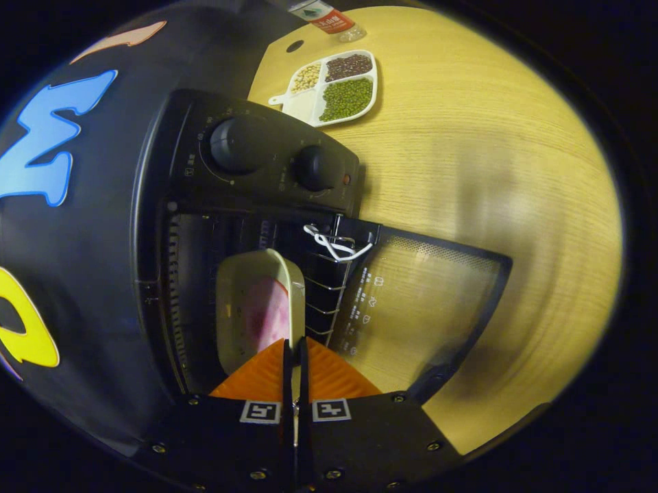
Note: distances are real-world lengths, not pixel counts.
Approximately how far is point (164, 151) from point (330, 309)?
174mm

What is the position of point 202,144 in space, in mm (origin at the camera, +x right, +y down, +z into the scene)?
(-60, -60, 85)

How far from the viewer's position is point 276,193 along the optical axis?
132 millimetres

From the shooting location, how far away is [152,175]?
0.070m

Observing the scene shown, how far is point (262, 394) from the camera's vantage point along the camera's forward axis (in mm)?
73

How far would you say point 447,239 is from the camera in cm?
17.7

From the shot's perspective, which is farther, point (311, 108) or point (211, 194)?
point (311, 108)

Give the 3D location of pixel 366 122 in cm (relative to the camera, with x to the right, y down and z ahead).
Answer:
(5.0, -16.0, 21.3)

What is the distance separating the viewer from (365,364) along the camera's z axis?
0.223 meters

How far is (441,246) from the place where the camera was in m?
0.180

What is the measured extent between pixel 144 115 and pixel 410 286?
19.33 inches

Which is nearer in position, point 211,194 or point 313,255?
point 211,194

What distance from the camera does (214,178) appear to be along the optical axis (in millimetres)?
97

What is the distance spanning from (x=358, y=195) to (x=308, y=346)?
0.574ft

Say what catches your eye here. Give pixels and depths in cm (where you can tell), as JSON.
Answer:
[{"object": "bottle", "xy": [324, 14]}, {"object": "wire rack", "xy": [331, 274]}, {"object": "black electric oven", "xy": [262, 157], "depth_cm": 11.1}, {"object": "pale dish", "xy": [235, 301]}]

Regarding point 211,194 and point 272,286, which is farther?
point 272,286

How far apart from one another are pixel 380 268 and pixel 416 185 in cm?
9.9

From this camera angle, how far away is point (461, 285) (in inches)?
6.60
